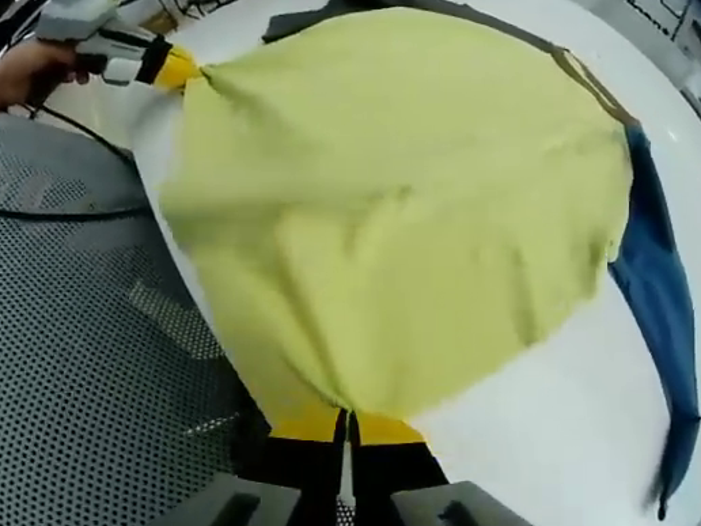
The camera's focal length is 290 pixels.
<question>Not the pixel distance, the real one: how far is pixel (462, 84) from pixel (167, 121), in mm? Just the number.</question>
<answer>250</answer>
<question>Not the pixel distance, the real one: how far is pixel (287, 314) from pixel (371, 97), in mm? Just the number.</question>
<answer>136</answer>
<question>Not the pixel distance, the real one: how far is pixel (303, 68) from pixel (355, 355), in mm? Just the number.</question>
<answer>193</answer>
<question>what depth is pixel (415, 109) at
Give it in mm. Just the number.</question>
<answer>146</answer>
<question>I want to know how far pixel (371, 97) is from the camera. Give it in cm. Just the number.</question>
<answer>15.6</answer>
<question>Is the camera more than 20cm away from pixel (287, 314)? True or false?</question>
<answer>False</answer>
